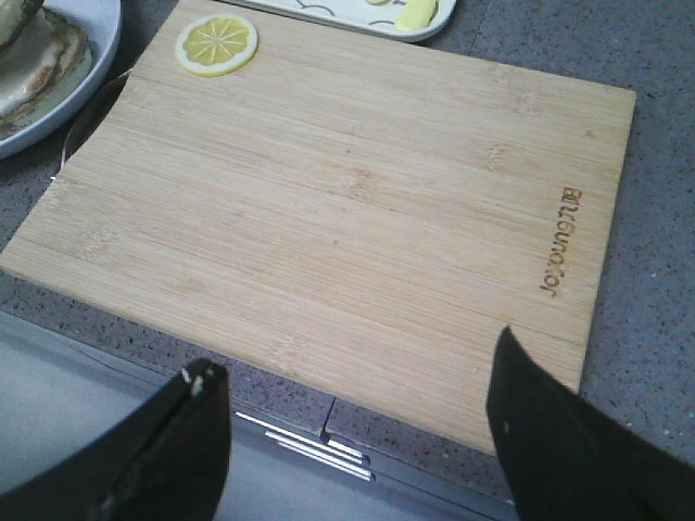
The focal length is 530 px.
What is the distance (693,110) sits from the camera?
1.152ft

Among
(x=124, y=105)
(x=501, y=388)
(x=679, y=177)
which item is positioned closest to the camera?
(x=501, y=388)

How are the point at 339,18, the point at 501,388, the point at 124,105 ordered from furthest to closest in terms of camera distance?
the point at 339,18
the point at 124,105
the point at 501,388

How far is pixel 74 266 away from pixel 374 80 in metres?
0.22

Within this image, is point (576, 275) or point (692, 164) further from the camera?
point (692, 164)

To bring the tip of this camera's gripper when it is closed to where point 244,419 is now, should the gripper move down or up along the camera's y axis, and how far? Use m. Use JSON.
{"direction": "down", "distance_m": 0.063}

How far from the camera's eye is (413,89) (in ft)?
1.16

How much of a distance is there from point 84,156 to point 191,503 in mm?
309

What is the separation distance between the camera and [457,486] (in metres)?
0.26

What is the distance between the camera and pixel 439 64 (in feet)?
1.19

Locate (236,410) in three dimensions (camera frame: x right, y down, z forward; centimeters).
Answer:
(-5.9, 8.9, 29.5)

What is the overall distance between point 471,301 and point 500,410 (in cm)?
18.2

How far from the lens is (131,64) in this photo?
0.39 meters

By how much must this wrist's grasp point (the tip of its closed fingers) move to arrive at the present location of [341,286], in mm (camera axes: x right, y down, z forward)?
(-4, -11, 180)

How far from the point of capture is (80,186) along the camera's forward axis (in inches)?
13.34

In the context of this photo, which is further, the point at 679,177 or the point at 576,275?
the point at 679,177

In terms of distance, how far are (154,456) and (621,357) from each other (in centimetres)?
26.9

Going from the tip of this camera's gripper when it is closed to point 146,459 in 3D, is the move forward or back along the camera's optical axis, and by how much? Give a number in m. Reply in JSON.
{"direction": "back", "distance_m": 0.040}

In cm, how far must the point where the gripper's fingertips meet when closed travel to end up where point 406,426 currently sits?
17.3

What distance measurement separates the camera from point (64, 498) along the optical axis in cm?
6.6

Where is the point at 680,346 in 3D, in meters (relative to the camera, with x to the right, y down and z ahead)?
(0.176, 0.052, 0.283)

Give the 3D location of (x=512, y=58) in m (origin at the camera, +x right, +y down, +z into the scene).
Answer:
(0.119, -0.135, 0.382)

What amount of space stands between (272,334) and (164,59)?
0.730 feet

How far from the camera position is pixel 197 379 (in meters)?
0.10

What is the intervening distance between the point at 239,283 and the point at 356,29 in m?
0.21

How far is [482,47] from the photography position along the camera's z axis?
38.8 centimetres

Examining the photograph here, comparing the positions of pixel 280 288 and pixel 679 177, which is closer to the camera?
pixel 280 288
